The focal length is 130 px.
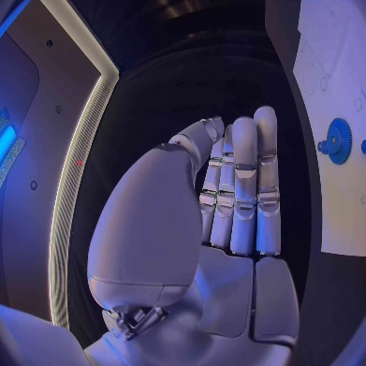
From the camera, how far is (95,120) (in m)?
1.252

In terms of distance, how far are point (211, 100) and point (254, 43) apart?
0.548 meters

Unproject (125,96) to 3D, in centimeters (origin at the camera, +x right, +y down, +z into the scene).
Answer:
(-59.9, -70.6, 111.7)

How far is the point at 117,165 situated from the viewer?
0.857 metres

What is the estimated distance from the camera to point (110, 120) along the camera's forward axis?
3.717 feet

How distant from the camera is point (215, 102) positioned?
60.8cm

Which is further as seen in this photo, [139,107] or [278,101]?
[139,107]

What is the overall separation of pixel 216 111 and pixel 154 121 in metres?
0.417

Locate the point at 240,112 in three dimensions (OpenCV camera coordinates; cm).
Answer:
(27.5, -26.7, 53.3)

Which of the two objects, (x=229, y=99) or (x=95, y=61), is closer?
(x=229, y=99)

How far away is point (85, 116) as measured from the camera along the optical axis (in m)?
1.157

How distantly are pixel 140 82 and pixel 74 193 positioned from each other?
1.129m

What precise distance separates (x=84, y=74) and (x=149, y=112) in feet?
4.086

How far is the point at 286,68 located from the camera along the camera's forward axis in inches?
10.22

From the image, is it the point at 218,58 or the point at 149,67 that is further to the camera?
the point at 149,67

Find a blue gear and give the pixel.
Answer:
(337, 140)

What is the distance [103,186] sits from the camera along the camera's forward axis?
0.882 metres

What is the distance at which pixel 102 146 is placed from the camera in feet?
3.465
